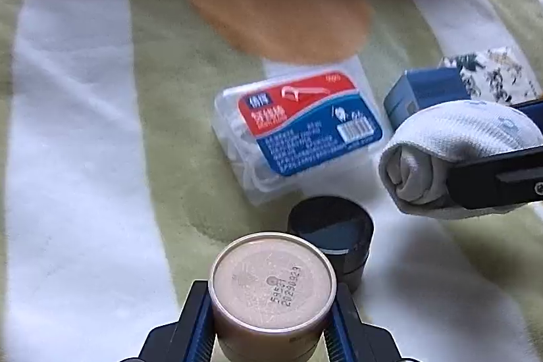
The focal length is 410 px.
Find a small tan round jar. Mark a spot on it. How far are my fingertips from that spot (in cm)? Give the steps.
Where the fingertips would meet: at (270, 300), depth ≈ 13.1 cm
Small tan round jar: at (271, 297), depth ≈ 10.3 cm
Forward = object depth − fingertip depth = 10.3 − 13.1 = -2.8 cm
Right of the fingertips ≈ 0.0 cm
Down from the fingertips ≈ -0.8 cm
Straight-line distance = √(forward² + right² + down²) = √((-2.8)² + 0.0² + (-0.8)²) = 2.9 cm
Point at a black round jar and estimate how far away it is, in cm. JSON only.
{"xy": [333, 237], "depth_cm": 15.3}
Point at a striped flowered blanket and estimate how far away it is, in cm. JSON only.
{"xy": [59, 157], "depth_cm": 16.0}
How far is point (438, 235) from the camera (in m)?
0.185
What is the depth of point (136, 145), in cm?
17.5
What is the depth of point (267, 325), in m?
0.094
